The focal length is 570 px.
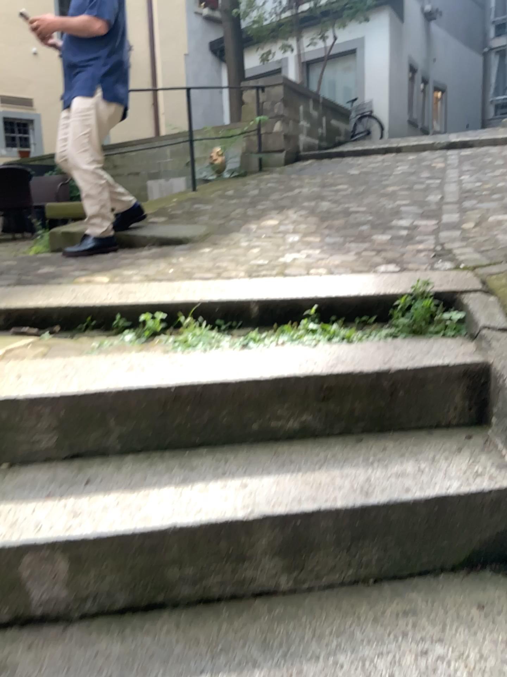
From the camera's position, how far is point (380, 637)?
0.98 m

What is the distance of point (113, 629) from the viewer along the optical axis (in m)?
1.00

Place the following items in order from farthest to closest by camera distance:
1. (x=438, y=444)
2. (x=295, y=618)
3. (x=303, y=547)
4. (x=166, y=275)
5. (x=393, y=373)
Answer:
(x=166, y=275), (x=393, y=373), (x=438, y=444), (x=303, y=547), (x=295, y=618)

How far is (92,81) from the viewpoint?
297cm

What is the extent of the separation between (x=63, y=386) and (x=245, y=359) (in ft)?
1.45

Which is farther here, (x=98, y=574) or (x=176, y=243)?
(x=176, y=243)

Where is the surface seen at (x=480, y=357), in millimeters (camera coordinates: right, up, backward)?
(605, -69, -1503)

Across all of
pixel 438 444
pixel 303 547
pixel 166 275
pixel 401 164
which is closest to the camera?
pixel 303 547

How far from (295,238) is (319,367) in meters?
1.37

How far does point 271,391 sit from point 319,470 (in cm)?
26

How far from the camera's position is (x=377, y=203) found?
3.31m

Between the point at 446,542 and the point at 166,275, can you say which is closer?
the point at 446,542

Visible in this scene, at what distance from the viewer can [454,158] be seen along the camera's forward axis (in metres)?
4.52

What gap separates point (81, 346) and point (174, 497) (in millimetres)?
626

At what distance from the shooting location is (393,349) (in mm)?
1532

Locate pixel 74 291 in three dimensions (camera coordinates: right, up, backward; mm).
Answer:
(-622, 140, -1976)

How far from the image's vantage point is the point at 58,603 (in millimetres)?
1082

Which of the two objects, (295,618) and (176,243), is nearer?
(295,618)

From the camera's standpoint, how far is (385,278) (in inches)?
76.7

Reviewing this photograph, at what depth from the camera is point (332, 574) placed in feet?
3.64

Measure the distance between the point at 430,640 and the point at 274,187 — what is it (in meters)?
3.60

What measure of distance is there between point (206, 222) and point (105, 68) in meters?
0.95

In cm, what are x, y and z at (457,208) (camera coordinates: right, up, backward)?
(108, 65, -300)
